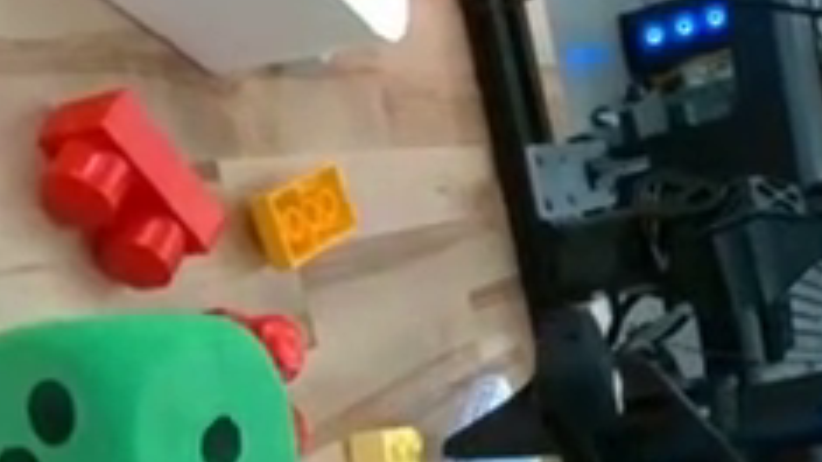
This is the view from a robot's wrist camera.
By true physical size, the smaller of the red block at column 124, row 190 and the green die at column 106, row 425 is the red block.
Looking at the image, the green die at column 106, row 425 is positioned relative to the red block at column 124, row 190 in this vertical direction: down.
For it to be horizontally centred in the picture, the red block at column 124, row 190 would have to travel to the right.
